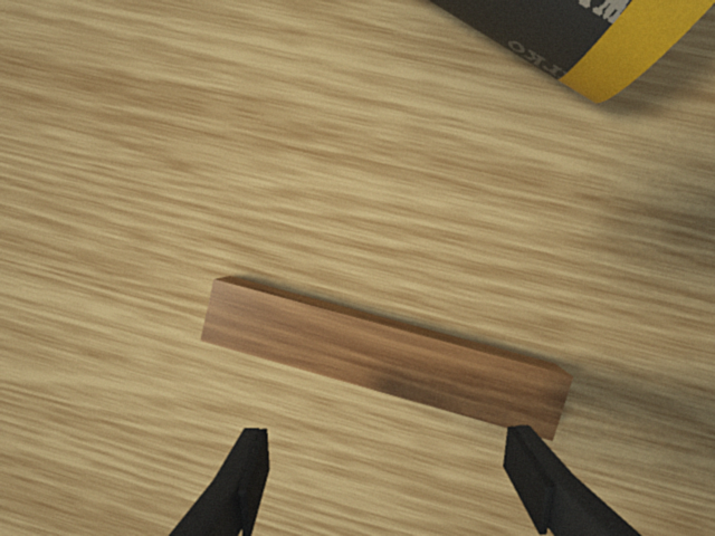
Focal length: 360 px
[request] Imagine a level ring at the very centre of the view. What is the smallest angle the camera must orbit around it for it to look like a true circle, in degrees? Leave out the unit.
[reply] 7
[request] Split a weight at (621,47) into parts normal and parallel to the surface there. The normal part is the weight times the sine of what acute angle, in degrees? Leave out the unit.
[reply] 28
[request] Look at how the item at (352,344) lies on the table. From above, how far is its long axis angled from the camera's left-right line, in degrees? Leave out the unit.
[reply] 14
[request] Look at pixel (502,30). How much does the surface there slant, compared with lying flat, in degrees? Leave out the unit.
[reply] 86
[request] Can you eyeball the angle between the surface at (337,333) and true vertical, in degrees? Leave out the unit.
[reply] 90
